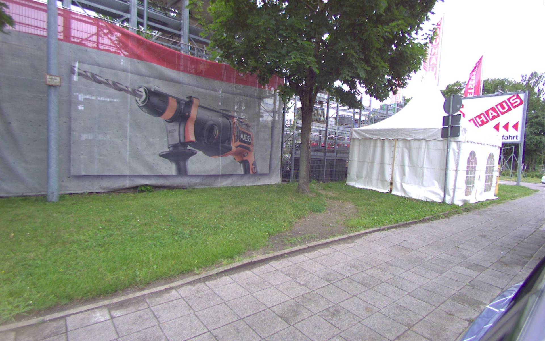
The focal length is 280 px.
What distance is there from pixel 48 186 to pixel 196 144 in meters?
3.70

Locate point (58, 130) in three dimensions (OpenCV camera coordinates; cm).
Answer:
(-441, -75, 590)

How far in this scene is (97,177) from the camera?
6.93m

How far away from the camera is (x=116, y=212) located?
17.0 feet

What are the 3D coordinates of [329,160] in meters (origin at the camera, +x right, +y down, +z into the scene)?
(2.80, -0.28, 12.94)

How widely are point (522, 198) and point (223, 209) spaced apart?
42.5 ft

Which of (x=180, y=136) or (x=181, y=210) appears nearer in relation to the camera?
(x=181, y=210)

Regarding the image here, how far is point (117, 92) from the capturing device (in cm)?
708

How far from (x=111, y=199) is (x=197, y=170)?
2671 mm

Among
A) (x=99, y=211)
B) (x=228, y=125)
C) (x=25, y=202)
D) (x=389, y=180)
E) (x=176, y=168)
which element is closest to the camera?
(x=99, y=211)

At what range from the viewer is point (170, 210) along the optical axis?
18.4 ft

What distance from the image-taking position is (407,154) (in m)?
9.89

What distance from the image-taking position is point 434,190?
908 centimetres

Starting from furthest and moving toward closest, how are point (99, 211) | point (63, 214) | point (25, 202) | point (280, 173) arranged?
point (280, 173) → point (25, 202) → point (99, 211) → point (63, 214)

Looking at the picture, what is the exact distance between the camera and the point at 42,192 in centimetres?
627

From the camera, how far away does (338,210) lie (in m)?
6.97

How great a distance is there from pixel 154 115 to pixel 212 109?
1.78 metres

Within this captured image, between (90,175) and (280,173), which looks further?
(280,173)

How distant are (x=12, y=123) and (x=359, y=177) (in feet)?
35.0

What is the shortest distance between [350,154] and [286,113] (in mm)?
3265

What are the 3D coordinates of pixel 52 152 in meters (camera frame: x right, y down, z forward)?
(-4.48, -0.29, 5.83)

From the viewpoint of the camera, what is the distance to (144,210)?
5385 millimetres

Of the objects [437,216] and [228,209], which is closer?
[228,209]
